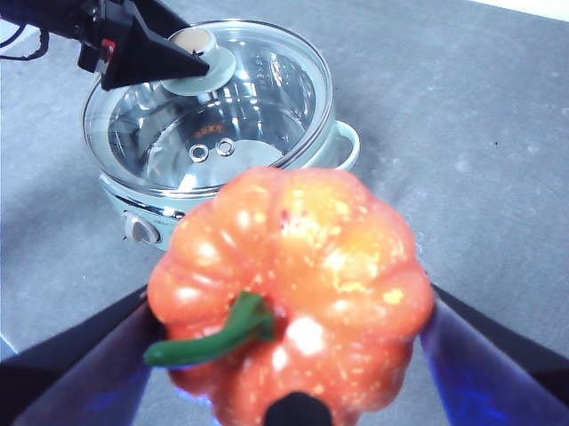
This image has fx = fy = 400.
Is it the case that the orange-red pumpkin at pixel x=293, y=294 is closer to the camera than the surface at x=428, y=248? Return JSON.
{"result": true}
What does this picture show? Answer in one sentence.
A gripper holds an orange-red pumpkin with a green stem close to the camera, while a black gripper at the upper left reaches to the knob of a glass lid on a pale electric pot on a grey surface.
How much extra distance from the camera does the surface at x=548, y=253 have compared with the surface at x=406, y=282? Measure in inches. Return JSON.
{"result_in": 12.2}
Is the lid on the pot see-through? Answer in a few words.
Yes, it is see-through.
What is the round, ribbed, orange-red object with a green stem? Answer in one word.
Pumpkin
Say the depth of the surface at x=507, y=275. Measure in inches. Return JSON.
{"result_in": 15.8}
